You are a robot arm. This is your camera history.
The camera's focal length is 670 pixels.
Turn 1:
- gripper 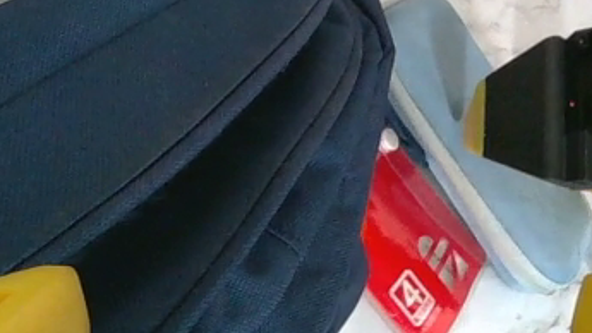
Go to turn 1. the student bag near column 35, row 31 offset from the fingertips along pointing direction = 2.5in.
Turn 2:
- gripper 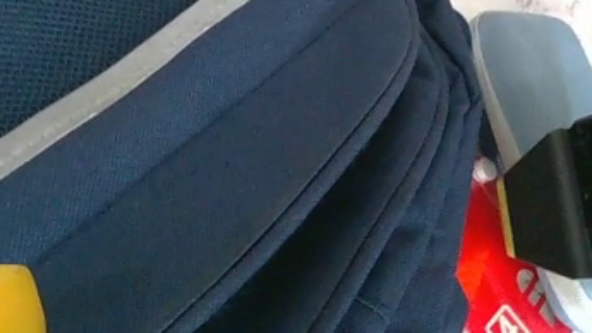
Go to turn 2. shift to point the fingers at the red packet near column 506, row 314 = Right by 3.2in; down by 6.7in.
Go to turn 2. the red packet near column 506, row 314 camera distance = 12.3in.
